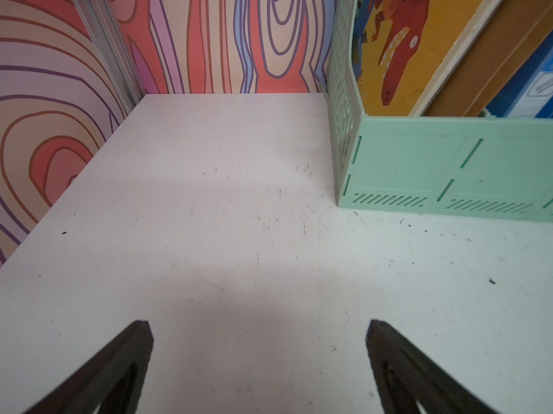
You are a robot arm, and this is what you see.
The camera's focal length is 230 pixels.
Please identify which of the spot at [454, 121] and the spot at [40, 85] is nearest the camera.
Should be the spot at [454, 121].
So how far is the spot at [304, 324] from the spot at [40, 85]? (Unit: cm) No need to be exact.
The distance is about 39 cm.
Determine whether the spot at [100, 212] is located at a distance greater than 10 cm from the camera.
Yes.
Which is closer: the spot at [304, 324], the spot at [422, 244]?
The spot at [304, 324].
Does the spot at [18, 79] sit beyond the 40 cm mark from the camera?
No.
What depth does the camera see the spot at [467, 236] at? (Unit: cm) No need to be exact.
21 cm or so.
